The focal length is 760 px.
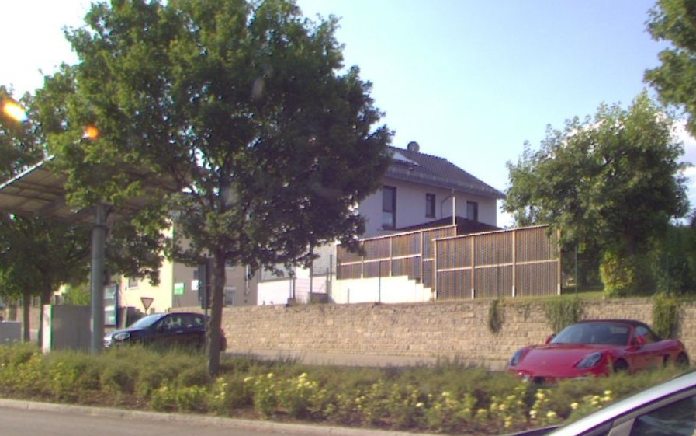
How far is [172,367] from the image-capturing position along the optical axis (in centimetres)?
1460

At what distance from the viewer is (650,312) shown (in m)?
21.4

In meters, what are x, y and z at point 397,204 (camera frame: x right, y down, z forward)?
(2.80, -0.64, 42.32)

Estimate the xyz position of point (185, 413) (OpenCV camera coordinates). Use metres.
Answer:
(-2.53, 2.92, 11.80)

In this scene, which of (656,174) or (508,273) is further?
(508,273)

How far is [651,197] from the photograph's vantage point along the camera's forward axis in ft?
76.5

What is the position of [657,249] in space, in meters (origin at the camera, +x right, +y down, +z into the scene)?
(10.80, 1.05, 25.93)

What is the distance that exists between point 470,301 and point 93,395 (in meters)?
16.5

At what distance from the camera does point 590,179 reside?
2211 centimetres

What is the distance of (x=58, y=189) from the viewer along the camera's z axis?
18432mm

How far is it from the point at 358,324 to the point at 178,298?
28563mm

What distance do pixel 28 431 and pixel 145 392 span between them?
2569mm

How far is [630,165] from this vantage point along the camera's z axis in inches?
919

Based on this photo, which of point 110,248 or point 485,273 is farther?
point 485,273

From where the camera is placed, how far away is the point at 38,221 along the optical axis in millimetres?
22487

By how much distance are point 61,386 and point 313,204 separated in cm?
551

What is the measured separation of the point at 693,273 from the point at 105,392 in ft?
55.0

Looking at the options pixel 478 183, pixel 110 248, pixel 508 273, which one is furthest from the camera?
pixel 478 183

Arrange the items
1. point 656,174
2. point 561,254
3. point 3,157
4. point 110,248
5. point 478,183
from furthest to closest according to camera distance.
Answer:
point 478,183 > point 561,254 > point 656,174 > point 110,248 > point 3,157

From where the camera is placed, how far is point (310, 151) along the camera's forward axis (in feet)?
41.7

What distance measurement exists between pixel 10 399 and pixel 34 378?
0.65 metres

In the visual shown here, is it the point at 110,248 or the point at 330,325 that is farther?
the point at 330,325

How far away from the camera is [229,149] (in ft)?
42.7
